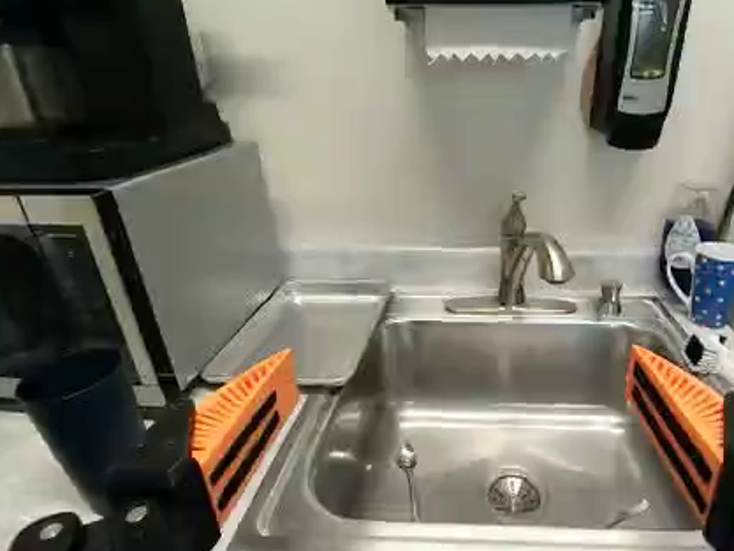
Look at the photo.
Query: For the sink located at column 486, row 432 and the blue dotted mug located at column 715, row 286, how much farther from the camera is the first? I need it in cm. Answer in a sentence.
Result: Compared with the blue dotted mug located at column 715, row 286, the sink located at column 486, row 432 is farther from the lens by 17.1 centimeters.
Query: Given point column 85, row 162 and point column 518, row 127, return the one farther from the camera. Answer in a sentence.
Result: Out of point column 85, row 162 and point column 518, row 127, the one further from the camera is point column 518, row 127.
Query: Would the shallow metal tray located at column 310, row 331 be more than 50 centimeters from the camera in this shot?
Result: yes
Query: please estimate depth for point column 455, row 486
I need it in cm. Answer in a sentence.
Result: Point column 455, row 486 has a depth from the camera of 71.6 centimeters.
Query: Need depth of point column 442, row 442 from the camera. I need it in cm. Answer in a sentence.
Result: From the lens, point column 442, row 442 is about 78.7 centimeters away.
